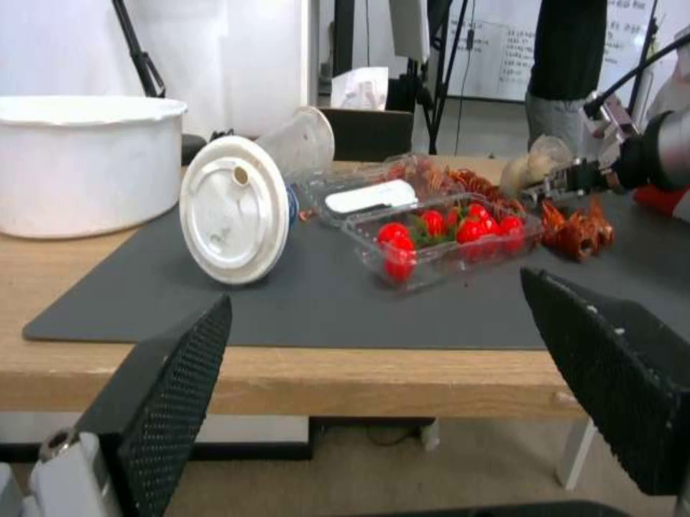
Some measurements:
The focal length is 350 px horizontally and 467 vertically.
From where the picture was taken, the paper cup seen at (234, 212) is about 268 millimeters away.
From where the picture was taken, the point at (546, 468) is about 1152 millimeters away.
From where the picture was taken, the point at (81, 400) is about 205 millimeters away.
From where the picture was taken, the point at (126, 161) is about 349 millimeters away.
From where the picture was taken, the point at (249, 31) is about 713 millimeters away.
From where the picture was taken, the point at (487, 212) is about 410 millimeters away.
